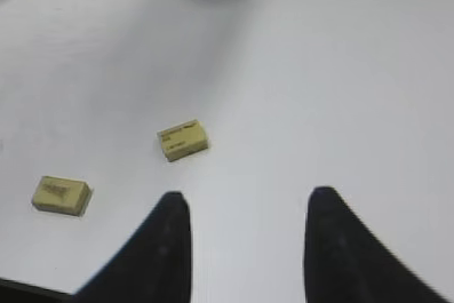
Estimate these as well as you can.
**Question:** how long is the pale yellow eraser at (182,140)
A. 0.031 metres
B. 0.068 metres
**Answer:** A.

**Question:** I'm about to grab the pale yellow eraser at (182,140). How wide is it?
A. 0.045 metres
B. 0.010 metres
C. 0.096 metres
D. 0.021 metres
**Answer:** D.

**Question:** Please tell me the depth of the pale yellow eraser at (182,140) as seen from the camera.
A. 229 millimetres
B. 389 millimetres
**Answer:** B.

